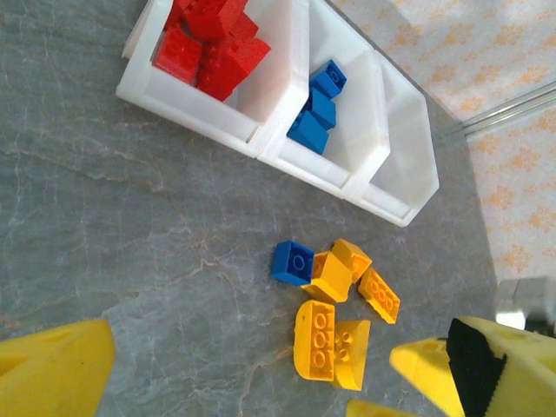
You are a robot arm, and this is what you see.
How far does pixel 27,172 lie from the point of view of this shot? approx. 20.6 cm
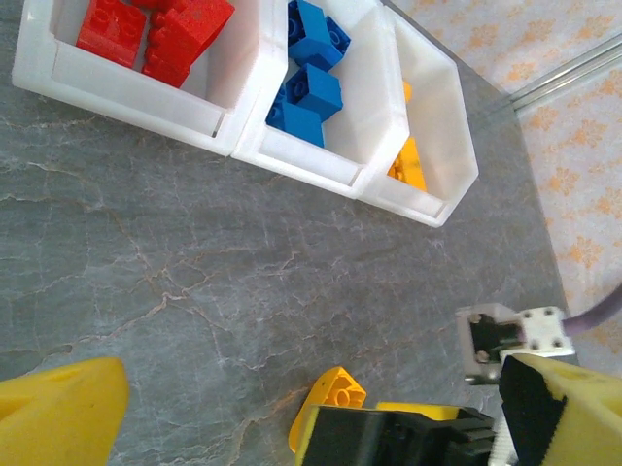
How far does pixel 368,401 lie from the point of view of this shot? approx. 30.6 cm
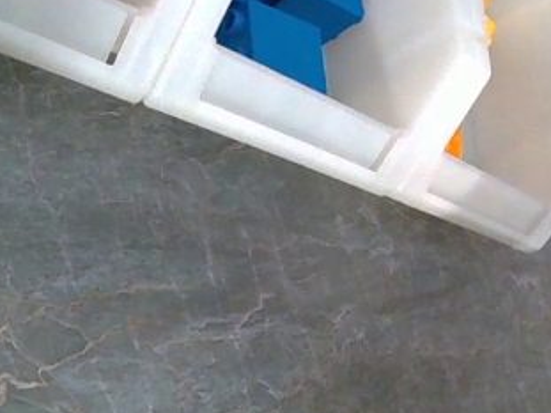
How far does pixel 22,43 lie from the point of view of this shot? approx. 21.6 cm
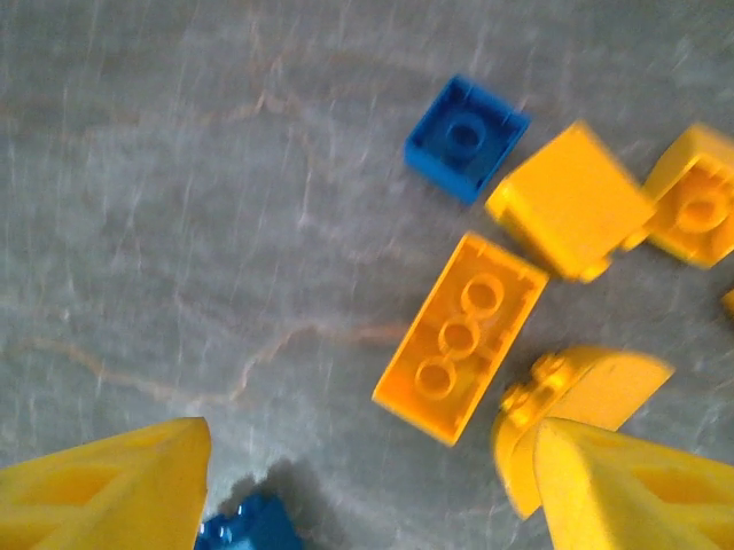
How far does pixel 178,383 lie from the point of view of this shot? approx. 18.0 cm
